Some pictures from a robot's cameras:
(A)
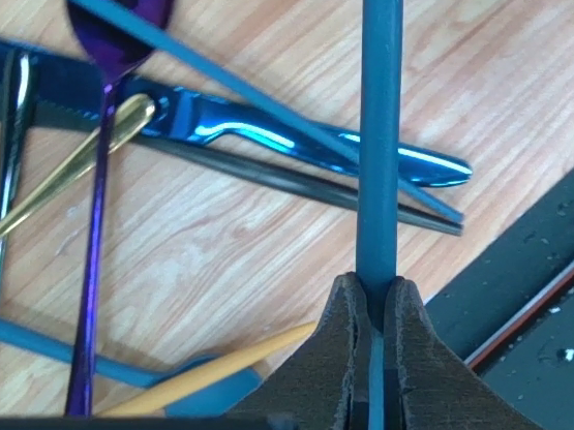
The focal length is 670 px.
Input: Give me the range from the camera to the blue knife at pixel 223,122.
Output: ~258 millimetres
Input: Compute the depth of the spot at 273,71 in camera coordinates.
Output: ~259 millimetres
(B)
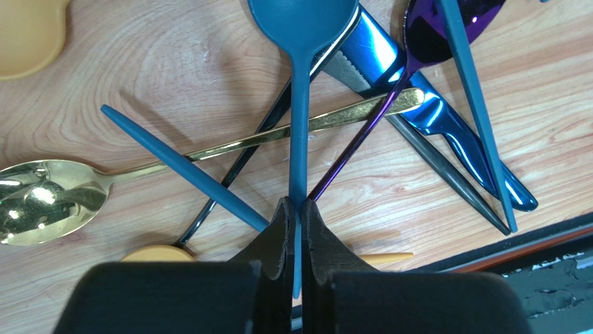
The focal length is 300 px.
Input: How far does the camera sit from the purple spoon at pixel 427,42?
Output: ~127 millimetres
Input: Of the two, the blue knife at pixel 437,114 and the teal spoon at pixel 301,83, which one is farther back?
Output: the blue knife
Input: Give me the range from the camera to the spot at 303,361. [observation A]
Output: ~98 millimetres
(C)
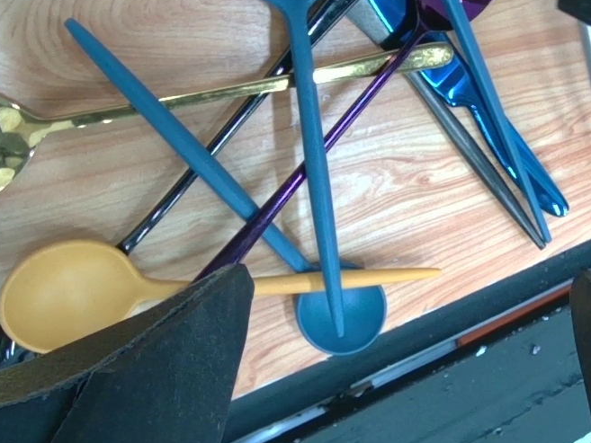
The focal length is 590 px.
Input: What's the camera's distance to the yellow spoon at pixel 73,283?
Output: ~223 millimetres
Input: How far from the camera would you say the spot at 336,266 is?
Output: ~243 millimetres
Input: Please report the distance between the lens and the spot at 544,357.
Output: ~344 millimetres
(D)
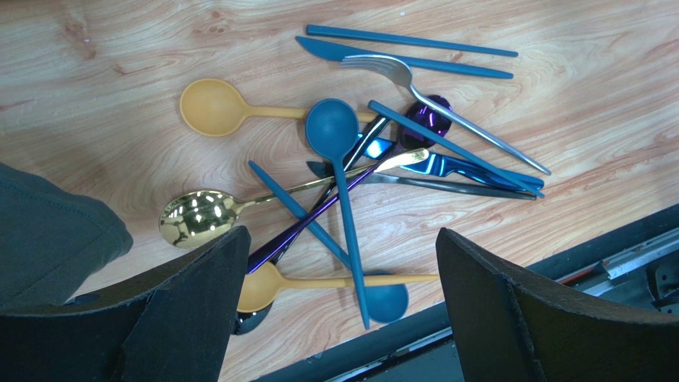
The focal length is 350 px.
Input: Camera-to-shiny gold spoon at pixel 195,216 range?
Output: ~235 millimetres
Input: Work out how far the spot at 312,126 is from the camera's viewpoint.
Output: ~258 millimetres
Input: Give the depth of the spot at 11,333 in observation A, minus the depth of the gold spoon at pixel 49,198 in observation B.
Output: 142 millimetres
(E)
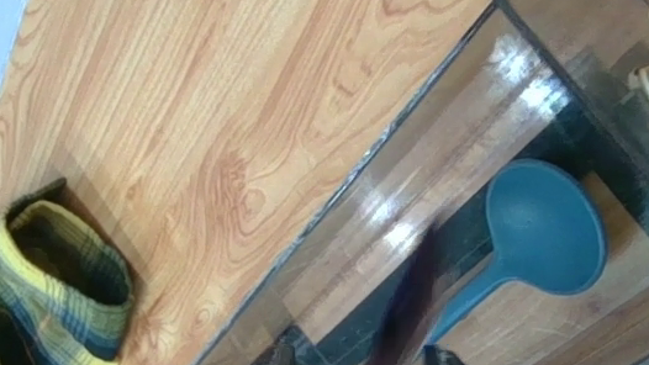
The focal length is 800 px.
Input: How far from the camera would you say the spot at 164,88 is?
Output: ~341 millimetres
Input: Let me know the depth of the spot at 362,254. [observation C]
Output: ~275 millimetres
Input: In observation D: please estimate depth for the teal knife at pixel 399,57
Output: ~282 millimetres
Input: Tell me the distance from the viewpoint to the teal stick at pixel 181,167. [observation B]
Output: ~136 millimetres
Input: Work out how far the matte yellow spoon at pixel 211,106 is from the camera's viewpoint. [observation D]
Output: ~245 millimetres
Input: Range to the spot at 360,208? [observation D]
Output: ~289 millimetres
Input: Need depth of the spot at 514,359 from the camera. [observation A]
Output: ~276 millimetres
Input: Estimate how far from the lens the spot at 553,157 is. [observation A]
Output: ~258 millimetres
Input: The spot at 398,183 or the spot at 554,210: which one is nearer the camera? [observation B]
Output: the spot at 398,183
